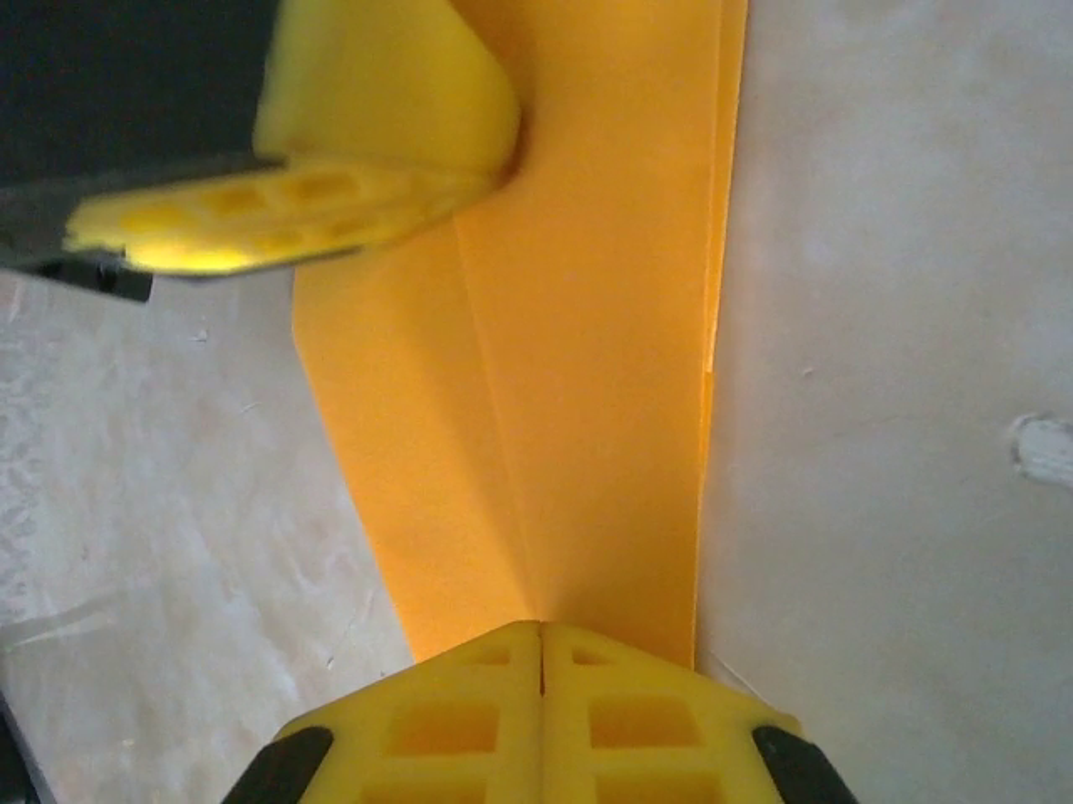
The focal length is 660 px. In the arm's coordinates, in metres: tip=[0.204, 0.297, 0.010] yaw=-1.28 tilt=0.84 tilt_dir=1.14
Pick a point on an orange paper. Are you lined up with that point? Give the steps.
Orange paper: at (508, 364)
Where the gripper would land if lowered straight down: (561, 650)
Offset right in the image ≈ -0.009 m
Offset up in the image ≈ 0.043 m
Image right, in the arm's axes = (cos(yaw), sin(yaw)) = (cos(-1.28), sin(-1.28)) = (0.287, -0.958)
Image up, in the arm's axes = (-sin(yaw), cos(yaw)) = (0.958, 0.287)
Move = offset right × image right + offset up × image up = -0.009 × (0.287, -0.958) + 0.043 × (0.958, 0.287) = (0.039, 0.021) m
Goal = tip + move = (0.204, 0.297) + (0.039, 0.021) = (0.243, 0.318) m
Distance to move = √(0.039² + 0.021²) = 0.044 m
Lined up (within 0.02 m)? 0.044 ≥ 0.02, so no
